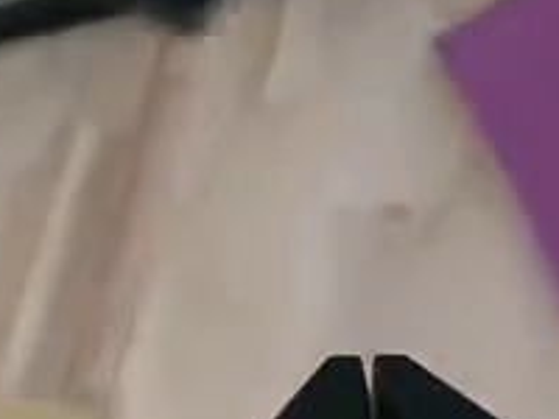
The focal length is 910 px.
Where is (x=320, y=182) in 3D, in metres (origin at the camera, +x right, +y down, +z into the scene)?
(0.020, -0.013, 0.443)

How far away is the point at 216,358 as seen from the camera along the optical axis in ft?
1.361

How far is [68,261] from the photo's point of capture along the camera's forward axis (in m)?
0.494

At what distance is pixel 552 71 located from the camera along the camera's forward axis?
40.8 centimetres

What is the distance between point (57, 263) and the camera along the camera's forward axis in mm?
498

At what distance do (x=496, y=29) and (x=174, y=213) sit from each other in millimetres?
186

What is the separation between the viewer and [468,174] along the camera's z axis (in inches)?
16.03

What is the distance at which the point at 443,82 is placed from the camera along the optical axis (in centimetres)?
44.1

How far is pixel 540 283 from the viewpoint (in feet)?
1.194

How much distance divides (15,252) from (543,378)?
309 millimetres

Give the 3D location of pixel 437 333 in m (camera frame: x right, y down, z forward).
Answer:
(0.065, 0.051, 0.372)

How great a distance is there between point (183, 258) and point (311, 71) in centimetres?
12.2

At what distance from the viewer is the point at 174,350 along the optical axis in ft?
1.407

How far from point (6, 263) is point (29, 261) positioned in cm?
1.6

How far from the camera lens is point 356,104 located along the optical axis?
0.459m

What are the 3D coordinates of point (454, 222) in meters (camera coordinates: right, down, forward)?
(0.076, 0.006, 0.398)

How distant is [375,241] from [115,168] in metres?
0.177
